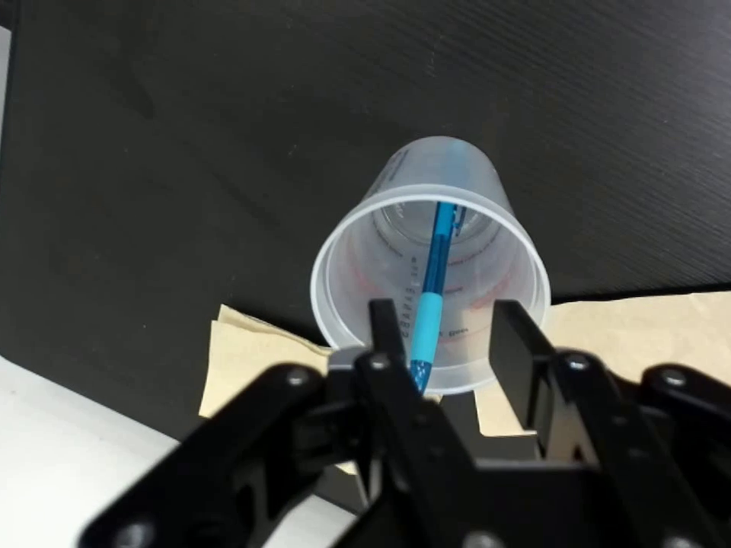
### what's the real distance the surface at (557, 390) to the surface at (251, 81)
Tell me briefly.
Close to 9.7 inches.

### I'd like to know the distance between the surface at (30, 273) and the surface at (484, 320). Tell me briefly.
I get 12.6 inches.

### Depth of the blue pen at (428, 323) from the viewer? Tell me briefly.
9.4 inches or so.

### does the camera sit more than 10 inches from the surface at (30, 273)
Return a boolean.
true

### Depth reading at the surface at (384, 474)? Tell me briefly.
Its depth is about 3.9 inches.

